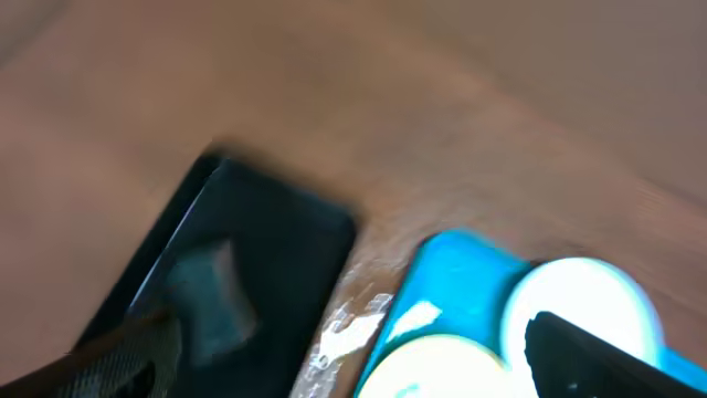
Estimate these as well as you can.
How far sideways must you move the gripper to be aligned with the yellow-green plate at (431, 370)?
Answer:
0.082 m to the right
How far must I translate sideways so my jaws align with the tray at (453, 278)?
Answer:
0.115 m to the right
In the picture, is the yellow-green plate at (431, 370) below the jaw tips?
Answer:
yes
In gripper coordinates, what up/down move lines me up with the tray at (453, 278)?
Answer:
0.192 m down
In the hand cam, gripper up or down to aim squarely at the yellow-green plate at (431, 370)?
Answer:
down
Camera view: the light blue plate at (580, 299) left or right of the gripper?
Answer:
right
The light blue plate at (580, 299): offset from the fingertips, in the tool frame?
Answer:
0.272 m to the right, 0.223 m down, 0.261 m forward
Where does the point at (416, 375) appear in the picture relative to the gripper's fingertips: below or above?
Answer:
below
